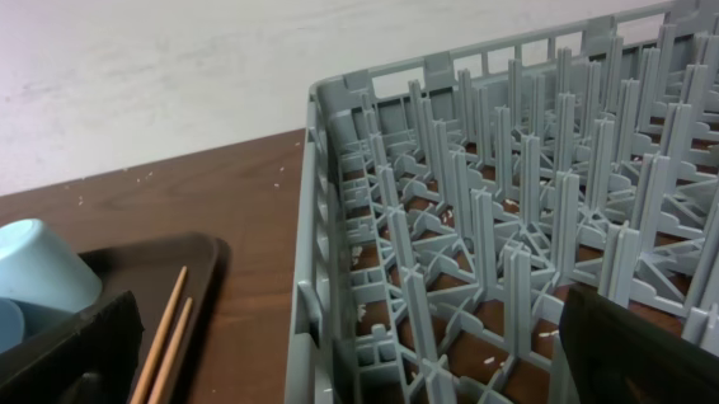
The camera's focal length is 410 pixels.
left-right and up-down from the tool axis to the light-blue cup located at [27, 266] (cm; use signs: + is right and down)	-26.0, 13.1
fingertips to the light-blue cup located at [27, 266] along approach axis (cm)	19.1
